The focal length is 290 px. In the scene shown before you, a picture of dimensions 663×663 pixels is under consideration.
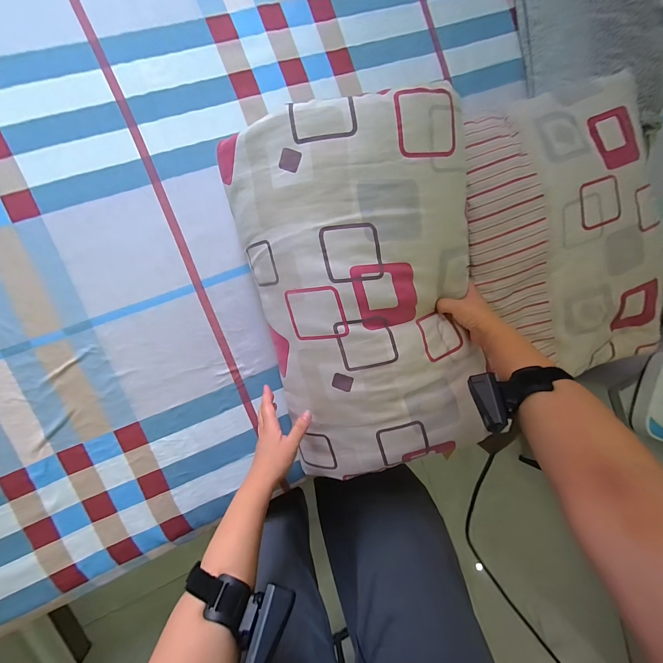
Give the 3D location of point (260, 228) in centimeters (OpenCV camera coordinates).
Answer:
(-10.1, -14.8, 41.7)

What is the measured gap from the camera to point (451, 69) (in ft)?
1.969

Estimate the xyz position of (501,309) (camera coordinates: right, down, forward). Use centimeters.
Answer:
(30.7, -4.0, 52.6)

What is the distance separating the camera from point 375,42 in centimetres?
58.4

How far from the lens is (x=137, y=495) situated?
0.531 m

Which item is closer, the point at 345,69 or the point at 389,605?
the point at 389,605

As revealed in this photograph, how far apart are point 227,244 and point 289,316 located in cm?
22.3

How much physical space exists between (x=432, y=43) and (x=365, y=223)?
51.7cm

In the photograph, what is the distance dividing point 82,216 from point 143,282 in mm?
139

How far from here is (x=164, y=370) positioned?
539mm

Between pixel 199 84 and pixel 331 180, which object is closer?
pixel 331 180

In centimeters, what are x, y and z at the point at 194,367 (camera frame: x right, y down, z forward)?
(-25.8, 6.8, 54.9)

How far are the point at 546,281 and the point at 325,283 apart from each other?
1.336 feet

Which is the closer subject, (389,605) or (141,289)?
(389,605)

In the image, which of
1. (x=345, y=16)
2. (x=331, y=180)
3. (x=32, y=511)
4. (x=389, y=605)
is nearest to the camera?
(x=331, y=180)

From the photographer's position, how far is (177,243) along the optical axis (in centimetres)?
52.4

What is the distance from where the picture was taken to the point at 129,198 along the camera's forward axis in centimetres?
50.7

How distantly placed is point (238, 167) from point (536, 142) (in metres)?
0.471

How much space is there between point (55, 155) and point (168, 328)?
1.062ft

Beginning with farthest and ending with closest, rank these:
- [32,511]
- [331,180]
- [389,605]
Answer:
1. [32,511]
2. [389,605]
3. [331,180]

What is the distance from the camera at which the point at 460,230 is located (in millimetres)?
423

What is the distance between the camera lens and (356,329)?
16.21 inches

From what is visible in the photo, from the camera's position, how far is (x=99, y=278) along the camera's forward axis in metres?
0.510
